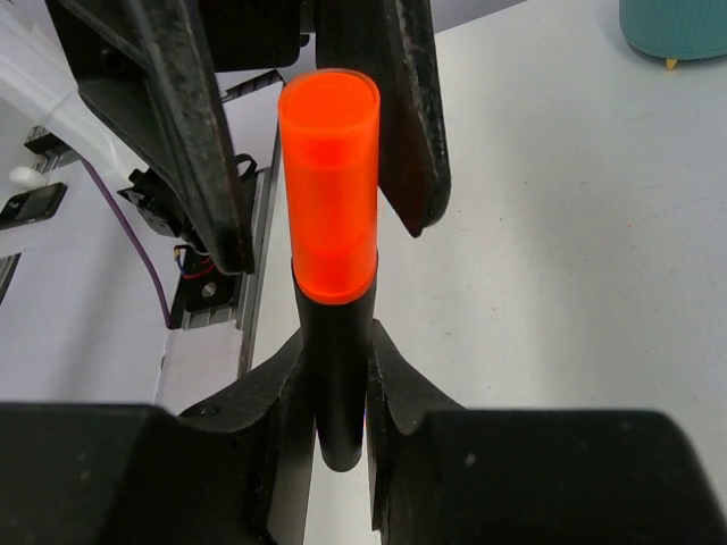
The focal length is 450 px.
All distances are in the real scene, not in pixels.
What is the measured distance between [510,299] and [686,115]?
0.242 m

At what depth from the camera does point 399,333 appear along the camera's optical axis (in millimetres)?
410

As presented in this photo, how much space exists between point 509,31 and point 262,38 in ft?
1.785

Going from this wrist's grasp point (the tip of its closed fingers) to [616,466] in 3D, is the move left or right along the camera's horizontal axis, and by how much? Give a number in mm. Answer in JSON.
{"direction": "right", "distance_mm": 24}

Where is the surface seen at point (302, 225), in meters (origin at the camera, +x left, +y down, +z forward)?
(0.010, -0.009, 0.074)

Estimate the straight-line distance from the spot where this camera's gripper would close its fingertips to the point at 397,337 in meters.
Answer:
0.264

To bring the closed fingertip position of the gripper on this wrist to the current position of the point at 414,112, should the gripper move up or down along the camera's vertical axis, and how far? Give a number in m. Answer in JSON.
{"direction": "up", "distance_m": 0.047}

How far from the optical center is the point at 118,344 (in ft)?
1.816

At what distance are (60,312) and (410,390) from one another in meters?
0.712

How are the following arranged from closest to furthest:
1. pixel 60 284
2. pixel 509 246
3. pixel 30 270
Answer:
pixel 509 246 < pixel 60 284 < pixel 30 270

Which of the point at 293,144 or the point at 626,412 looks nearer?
the point at 626,412

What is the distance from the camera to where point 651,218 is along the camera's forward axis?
372mm

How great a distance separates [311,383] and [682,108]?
0.474m

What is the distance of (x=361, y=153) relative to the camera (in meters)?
0.065

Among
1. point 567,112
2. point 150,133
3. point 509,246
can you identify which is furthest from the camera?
point 567,112

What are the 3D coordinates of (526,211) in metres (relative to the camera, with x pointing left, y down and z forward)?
(-0.155, -0.064, 0.422)

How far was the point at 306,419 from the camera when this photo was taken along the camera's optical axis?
0.323ft

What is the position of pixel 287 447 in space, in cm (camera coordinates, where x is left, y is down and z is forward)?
(1.3, 2.9, 7.6)

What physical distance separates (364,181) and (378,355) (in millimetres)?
50

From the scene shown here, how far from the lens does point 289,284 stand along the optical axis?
0.492 meters

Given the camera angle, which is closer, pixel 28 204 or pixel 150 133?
pixel 150 133

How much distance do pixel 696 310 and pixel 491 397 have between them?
0.164 m

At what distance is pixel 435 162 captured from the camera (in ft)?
0.269

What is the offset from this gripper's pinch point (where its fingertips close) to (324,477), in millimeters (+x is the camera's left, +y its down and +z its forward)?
(27, 149, 221)

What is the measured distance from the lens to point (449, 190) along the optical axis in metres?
0.085

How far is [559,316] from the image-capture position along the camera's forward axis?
36.2cm
